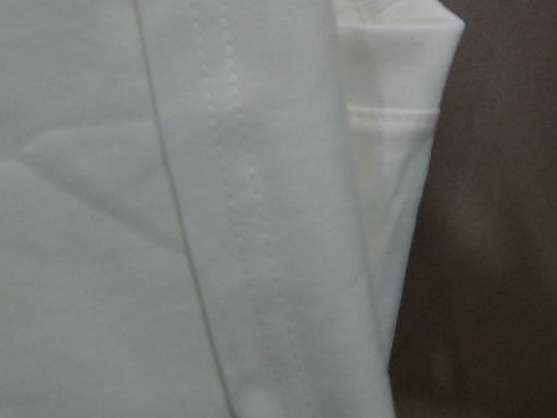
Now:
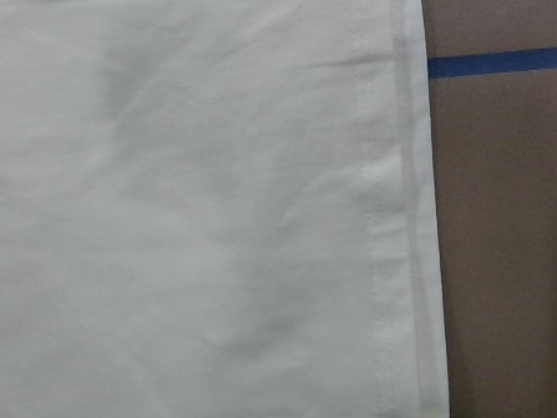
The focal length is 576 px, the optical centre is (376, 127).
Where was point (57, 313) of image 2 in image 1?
out of view
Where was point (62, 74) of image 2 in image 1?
out of view
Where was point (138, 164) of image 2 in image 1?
out of view
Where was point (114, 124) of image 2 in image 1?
out of view
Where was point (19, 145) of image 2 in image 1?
out of view
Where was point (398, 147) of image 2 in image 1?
out of view
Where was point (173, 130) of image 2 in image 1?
out of view
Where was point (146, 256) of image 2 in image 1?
out of view
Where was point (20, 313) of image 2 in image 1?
out of view
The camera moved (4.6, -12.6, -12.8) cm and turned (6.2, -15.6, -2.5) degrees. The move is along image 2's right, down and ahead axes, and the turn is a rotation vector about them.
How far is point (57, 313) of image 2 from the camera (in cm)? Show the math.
In image 1: out of view, so can't triangulate
Depth by eye ≈ 27.8 cm
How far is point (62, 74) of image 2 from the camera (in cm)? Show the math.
In image 1: out of view, so can't triangulate
Depth by eye ≈ 28.8 cm
